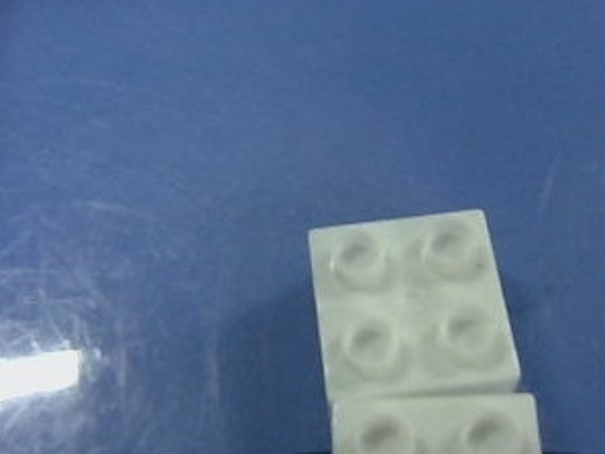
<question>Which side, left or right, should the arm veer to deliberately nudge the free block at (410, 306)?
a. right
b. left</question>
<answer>a</answer>
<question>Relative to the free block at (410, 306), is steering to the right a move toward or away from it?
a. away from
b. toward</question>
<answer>b</answer>
